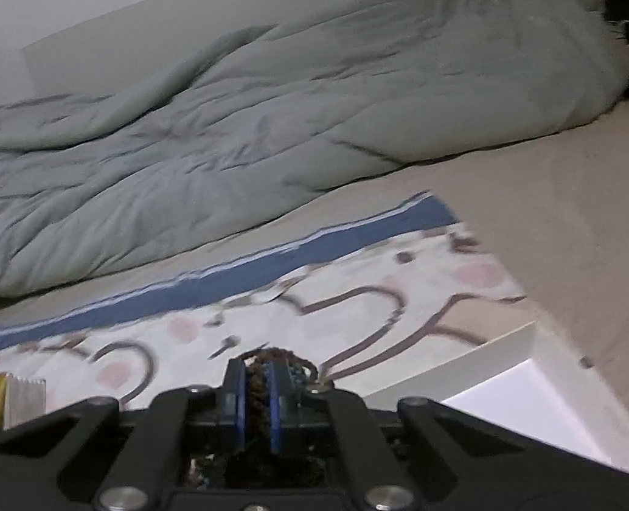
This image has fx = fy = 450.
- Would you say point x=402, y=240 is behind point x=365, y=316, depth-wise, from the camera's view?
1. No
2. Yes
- 2. Yes
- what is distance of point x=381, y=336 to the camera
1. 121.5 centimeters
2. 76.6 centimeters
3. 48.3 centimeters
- 3. 48.3 centimeters
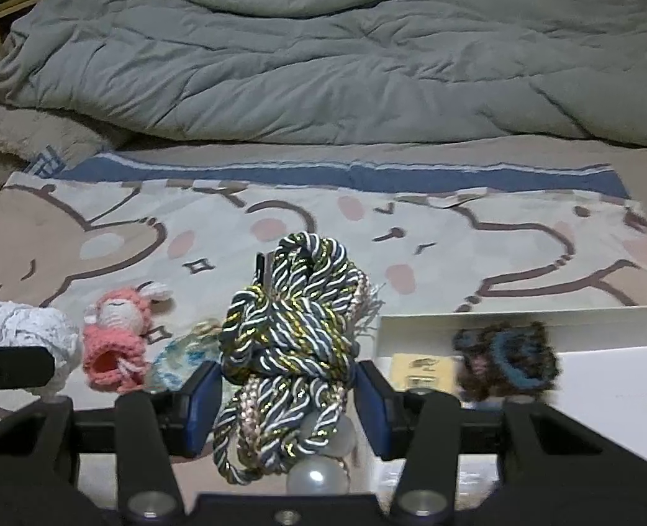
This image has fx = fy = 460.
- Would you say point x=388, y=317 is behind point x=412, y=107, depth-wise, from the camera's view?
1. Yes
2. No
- 2. No
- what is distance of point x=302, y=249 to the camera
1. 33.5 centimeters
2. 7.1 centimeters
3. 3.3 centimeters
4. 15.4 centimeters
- 4. 15.4 centimeters
